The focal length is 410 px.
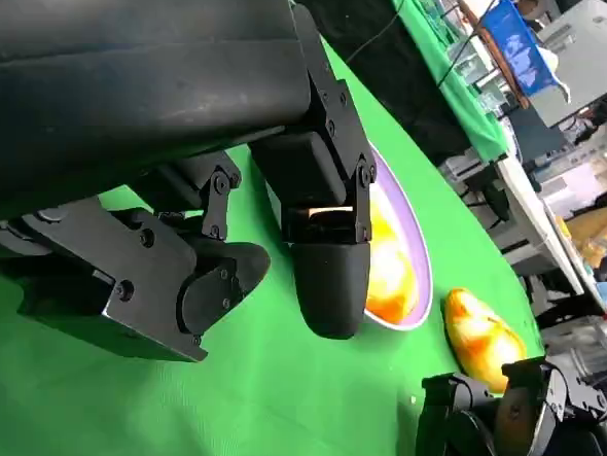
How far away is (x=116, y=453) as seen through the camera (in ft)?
0.454

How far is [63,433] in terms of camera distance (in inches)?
5.12

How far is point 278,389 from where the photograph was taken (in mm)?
204

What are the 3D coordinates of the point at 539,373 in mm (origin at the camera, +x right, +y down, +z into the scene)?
(135, 84, 226)

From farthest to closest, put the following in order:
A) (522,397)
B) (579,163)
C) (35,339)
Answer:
1. (579,163)
2. (522,397)
3. (35,339)

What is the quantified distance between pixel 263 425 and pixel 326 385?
2.12 inches

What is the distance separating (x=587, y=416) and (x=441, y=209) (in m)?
0.392

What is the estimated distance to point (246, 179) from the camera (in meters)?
0.263

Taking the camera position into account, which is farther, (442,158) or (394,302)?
(442,158)

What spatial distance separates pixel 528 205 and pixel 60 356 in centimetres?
127.8

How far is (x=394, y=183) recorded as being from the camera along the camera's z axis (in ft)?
1.296

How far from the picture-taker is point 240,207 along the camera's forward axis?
9.67 inches

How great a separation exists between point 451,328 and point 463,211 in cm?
37.8

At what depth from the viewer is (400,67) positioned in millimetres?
908

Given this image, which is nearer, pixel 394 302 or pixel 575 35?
pixel 394 302

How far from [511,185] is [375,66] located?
547 millimetres

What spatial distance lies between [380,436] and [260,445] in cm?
9.7

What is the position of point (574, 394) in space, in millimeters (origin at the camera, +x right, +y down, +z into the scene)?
(158, 98, 229)

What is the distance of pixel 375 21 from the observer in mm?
850

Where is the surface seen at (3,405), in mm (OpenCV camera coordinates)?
(-89, 53, 123)

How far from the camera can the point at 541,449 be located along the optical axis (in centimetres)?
19.8

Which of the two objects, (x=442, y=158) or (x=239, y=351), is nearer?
(x=239, y=351)

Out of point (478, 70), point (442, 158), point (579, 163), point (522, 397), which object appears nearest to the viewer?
point (522, 397)
